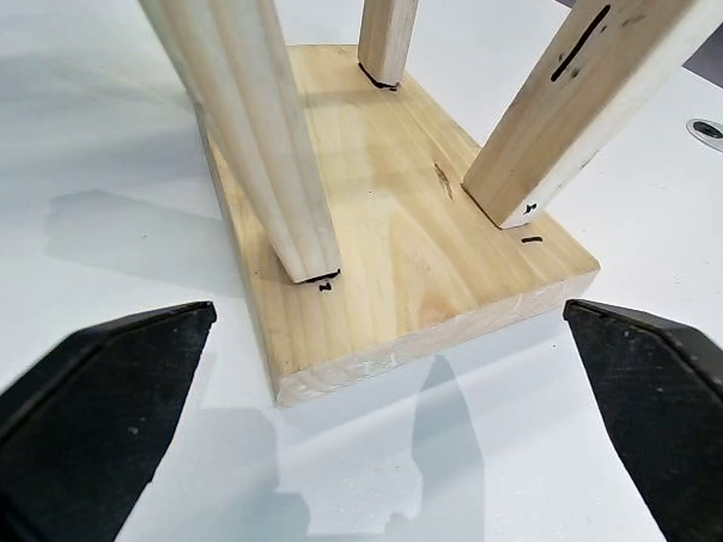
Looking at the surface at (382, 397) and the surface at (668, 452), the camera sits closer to the surface at (668, 452).
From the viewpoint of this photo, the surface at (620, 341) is 7.5 centimetres away.
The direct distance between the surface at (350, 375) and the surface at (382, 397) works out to 1.5 centimetres.
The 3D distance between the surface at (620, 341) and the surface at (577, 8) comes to 11.2 centimetres.
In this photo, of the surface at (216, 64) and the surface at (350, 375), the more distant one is the surface at (350, 375).
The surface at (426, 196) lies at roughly 17.8 centimetres from the camera.
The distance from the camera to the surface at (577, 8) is 12.0 centimetres.
